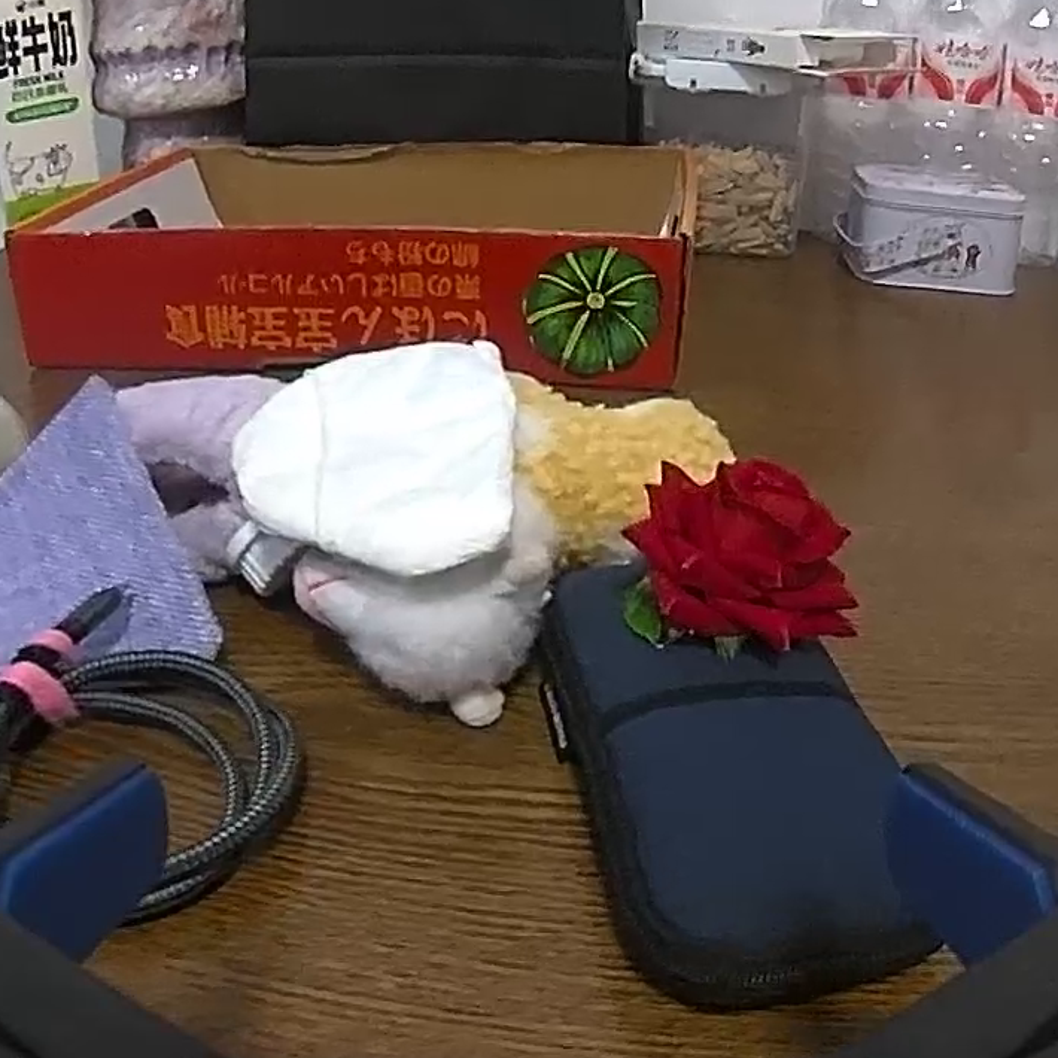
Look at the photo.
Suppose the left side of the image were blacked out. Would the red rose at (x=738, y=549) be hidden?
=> no
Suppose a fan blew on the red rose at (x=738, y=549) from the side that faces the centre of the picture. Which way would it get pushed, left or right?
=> right
